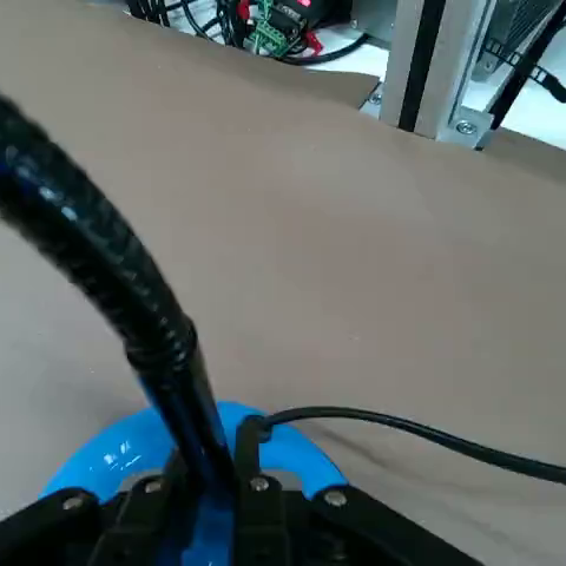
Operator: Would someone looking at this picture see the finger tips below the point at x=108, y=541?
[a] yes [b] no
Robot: b
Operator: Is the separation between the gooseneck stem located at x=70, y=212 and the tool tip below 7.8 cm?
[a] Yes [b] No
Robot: b
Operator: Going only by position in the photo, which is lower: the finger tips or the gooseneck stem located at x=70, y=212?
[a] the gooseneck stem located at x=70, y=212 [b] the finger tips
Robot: b
